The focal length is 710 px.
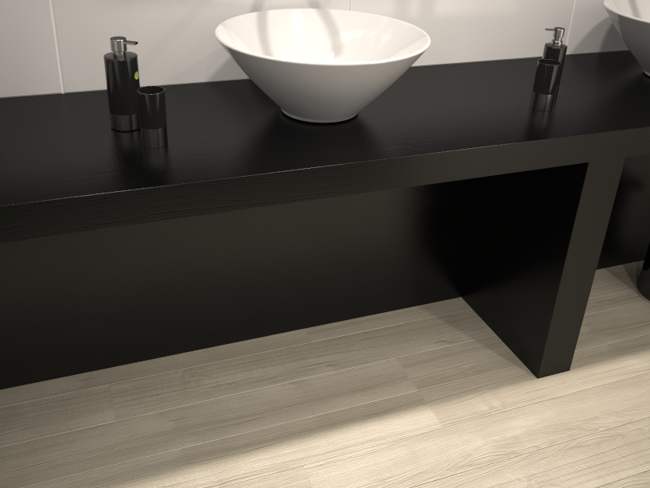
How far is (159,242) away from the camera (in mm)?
2086

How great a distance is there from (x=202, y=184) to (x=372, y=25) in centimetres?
80

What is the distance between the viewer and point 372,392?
2206 mm

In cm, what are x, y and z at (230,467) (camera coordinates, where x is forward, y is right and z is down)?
(193, -26, 60)

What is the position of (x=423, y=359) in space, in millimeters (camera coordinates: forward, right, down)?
(2354, 325, 378)

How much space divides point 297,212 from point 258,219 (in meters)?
0.13

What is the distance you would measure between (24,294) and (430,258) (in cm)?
133

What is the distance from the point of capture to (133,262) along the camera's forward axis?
2.09 metres

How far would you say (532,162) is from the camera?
1.83 metres

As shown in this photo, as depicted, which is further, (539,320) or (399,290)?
(399,290)

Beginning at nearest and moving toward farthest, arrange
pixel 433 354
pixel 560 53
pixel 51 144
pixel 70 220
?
pixel 70 220 → pixel 51 144 → pixel 560 53 → pixel 433 354

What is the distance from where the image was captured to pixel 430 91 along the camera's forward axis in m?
2.10

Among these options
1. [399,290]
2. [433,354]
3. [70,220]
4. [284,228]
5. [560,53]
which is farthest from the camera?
[399,290]

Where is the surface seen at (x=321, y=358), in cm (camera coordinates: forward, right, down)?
(233, -1, 37)

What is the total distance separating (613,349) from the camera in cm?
245

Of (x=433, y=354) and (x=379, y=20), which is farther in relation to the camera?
(x=433, y=354)

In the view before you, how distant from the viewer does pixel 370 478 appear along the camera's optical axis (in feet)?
6.32

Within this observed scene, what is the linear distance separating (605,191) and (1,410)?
184 centimetres

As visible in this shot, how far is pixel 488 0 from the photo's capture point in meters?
2.29

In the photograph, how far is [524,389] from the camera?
2252 mm

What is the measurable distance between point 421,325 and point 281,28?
1139 mm

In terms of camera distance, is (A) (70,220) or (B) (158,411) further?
(B) (158,411)

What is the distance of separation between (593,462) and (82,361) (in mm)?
1529
